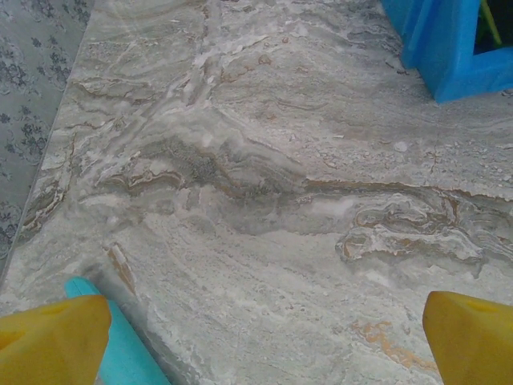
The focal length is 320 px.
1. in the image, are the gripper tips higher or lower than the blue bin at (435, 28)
Lower
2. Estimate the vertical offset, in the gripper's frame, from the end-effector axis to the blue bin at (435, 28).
Up by 8.3 cm
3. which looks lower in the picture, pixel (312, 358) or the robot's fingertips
Pixel (312, 358)
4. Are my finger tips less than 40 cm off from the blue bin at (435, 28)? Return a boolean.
True
